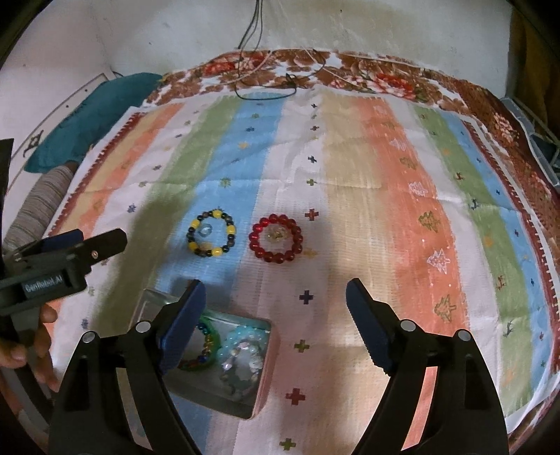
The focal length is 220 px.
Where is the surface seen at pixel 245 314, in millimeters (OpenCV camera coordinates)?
(-39, 98, 231)

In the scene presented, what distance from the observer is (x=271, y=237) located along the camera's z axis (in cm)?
28.2

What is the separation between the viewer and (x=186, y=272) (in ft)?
0.86

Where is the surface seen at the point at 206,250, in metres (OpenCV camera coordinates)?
(-0.099, 0.030, 0.282)

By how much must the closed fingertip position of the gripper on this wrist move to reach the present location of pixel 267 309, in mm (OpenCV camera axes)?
(-15, 55, 102)

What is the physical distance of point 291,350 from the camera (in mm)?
203

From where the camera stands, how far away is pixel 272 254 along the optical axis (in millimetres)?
267

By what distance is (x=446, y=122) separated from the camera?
0.45m

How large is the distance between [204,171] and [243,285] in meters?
0.23

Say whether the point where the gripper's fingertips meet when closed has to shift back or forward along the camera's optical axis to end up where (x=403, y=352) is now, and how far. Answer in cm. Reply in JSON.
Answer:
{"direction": "back", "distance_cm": 7.4}

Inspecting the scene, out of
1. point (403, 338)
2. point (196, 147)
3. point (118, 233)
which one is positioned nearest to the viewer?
point (403, 338)

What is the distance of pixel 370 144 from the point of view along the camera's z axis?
15.02 inches

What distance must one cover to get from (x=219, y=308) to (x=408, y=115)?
0.63m

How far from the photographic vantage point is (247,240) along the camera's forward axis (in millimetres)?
284

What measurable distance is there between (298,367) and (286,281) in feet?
0.33

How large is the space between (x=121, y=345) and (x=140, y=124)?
0.76 m

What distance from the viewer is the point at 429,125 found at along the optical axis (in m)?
0.43

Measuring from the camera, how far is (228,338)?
0.21 meters

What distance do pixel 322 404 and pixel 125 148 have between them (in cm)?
72.0

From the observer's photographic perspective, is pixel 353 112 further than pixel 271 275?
Yes

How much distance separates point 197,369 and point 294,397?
0.364ft

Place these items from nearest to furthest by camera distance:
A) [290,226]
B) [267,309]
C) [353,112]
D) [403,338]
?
[403,338] → [267,309] → [290,226] → [353,112]

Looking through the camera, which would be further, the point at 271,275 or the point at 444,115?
the point at 444,115

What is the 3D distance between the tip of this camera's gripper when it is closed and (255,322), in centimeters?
7.8

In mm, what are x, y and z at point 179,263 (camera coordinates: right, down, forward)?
(-138, 48, 272)

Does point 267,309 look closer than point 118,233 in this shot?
No

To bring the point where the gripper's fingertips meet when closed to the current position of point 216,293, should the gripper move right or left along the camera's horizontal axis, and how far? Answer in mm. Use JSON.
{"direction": "left", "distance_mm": 79}
